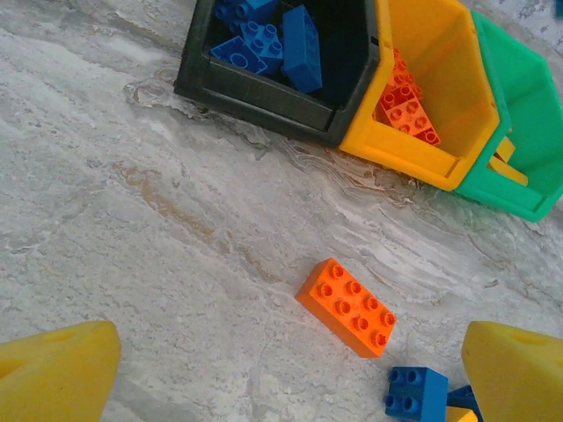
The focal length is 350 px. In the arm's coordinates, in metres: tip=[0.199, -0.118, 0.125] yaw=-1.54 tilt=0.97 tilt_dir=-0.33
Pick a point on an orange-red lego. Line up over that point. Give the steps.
Orange-red lego: at (331, 294)
Going straight down, the gripper lands at: (194, 355)
Offset right in the image ~ 0.075 m
Offset up in the image ~ 0.037 m
Image right, in the arm's axes = (cos(yaw), sin(yaw)) = (cos(-1.54), sin(-1.54)) = (0.031, -1.000)
Image up, in the arm's axes = (-sin(yaw), cos(yaw)) = (1.000, 0.031)
Move = offset right * image right + offset up * image up = 0.075 * (0.031, -1.000) + 0.037 * (1.000, 0.031) = (0.039, -0.074) m
New position = tip + move = (0.199, -0.118) + (0.039, -0.074) = (0.238, -0.192) m
Length of the move = sqrt(0.039**2 + (-0.074)**2) = 0.084 m
Lined up before moving (within 0.02 m)? 0.084 >= 0.02, so no
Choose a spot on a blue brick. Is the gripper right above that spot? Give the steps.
Blue brick: at (417, 395)
Going straight down, the gripper lands at: (194, 355)
Offset right in the image ~ 0.135 m
Offset up in the image ~ -0.021 m
Image right, in the arm's axes = (cos(yaw), sin(yaw)) = (cos(-1.54), sin(-1.54)) = (0.031, -1.000)
Image up, in the arm's axes = (-sin(yaw), cos(yaw)) = (1.000, 0.031)
Move = offset right * image right + offset up * image up = 0.135 * (0.031, -1.000) + (-0.021) * (1.000, 0.031) = (-0.017, -0.136) m
New position = tip + move = (0.199, -0.118) + (-0.017, -0.136) = (0.182, -0.254) m
Length of the move = sqrt((-0.017)**2 + (-0.136)**2) = 0.137 m
Lined up (within 0.02 m)? 0.137 >= 0.02, so no
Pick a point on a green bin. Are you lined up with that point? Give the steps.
Green bin: at (524, 91)
Going straight down, the gripper lands at: (194, 355)
Offset right in the image ~ 0.322 m
Offset up in the image ~ 0.275 m
Image right, in the arm's axes = (cos(yaw), sin(yaw)) = (cos(-1.54), sin(-1.54)) = (0.031, -1.000)
Image up, in the arm's axes = (-sin(yaw), cos(yaw)) = (1.000, 0.031)
Move = offset right * image right + offset up * image up = 0.322 * (0.031, -1.000) + 0.275 * (1.000, 0.031) = (0.285, -0.313) m
New position = tip + move = (0.199, -0.118) + (0.285, -0.313) = (0.484, -0.431) m
Length of the move = sqrt(0.285**2 + (-0.313)**2) = 0.423 m
Lined up (within 0.02 m)? 0.423 >= 0.02, so no
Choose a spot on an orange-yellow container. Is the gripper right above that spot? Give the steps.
Orange-yellow container: at (435, 35)
Going straight down, the gripper lands at: (194, 355)
Offset right in the image ~ 0.196 m
Offset up in the image ~ 0.302 m
Image right, in the arm's axes = (cos(yaw), sin(yaw)) = (cos(-1.54), sin(-1.54)) = (0.031, -1.000)
Image up, in the arm's axes = (-sin(yaw), cos(yaw)) = (1.000, 0.031)
Move = offset right * image right + offset up * image up = 0.196 * (0.031, -1.000) + 0.302 * (1.000, 0.031) = (0.308, -0.187) m
New position = tip + move = (0.199, -0.118) + (0.308, -0.187) = (0.507, -0.305) m
Length of the move = sqrt(0.308**2 + (-0.187)**2) = 0.360 m
Lined up (within 0.02 m)? 0.360 >= 0.02, so no
